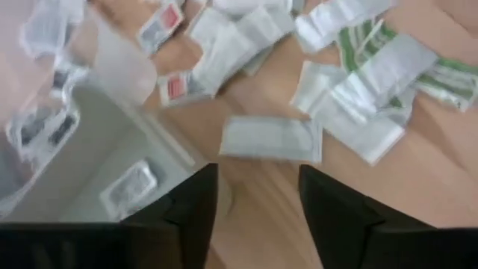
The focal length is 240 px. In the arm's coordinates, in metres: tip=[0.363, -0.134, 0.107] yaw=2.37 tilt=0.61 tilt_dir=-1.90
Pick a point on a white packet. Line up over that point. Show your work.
White packet: at (270, 138)
Spot straight below the gripper: (287, 181)
Offset right in the image ≈ -0.012 m
Offset up in the image ≈ 0.035 m
Image right, in the arm's axes = (cos(yaw), sin(yaw)) = (cos(2.37), sin(2.37)) = (-0.717, 0.697)
Image up, in the arm's axes = (-sin(yaw), cos(yaw)) = (-0.697, -0.717)
Move = offset right × image right + offset up × image up = -0.012 × (-0.717, 0.697) + 0.035 × (-0.697, -0.717) = (-0.016, -0.033) m
Goal = tip + move = (0.363, -0.134) + (-0.016, -0.033) = (0.347, -0.167) m
Length of the move = √((-0.016)² + (-0.033)²) = 0.037 m
Lined up before the move (within 0.02 m)? 0.037 ≥ 0.02, so no
